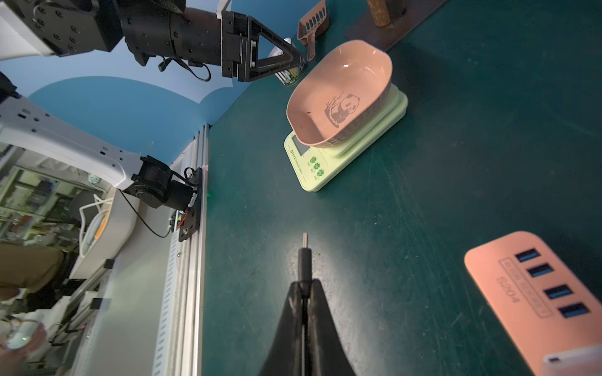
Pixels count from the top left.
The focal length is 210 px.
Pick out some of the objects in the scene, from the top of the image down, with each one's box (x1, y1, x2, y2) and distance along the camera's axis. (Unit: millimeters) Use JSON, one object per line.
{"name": "brown slotted scoop", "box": [297, 0, 329, 61], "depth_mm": 575}
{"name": "pink bowl", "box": [287, 40, 392, 148], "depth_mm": 328}
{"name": "green kitchen scale", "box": [284, 84, 408, 192], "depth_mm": 327}

